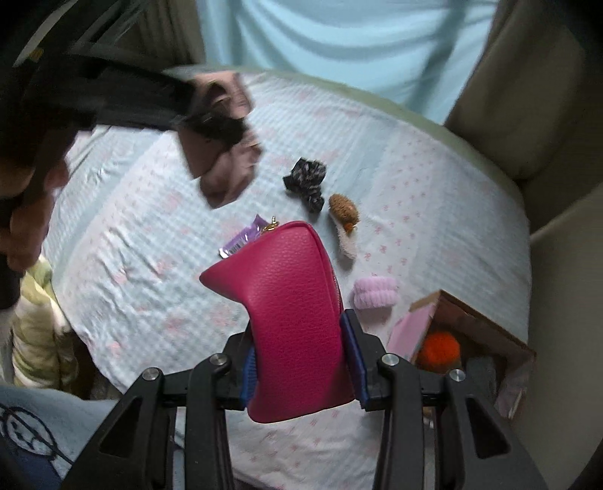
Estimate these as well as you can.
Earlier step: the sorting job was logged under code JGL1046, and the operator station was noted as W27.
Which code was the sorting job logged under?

The sorting job was logged under code JGL1046.

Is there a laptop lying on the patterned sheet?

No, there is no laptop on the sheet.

Give the depth of the magenta pouch seen at <297, 320> relative to the camera. Measure in centimetres.

Close to 9.9 cm.

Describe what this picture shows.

A gripper holds up a pouch above a patterned sheet with several small items and an open box on it, while another gripper at the upper left holds a crumpled brownish-pink item.

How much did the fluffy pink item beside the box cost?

Can't tell from the photo.

depth of the bed seen at <124, 233>
Measure in centimetres.

It's about 44.8 cm away.

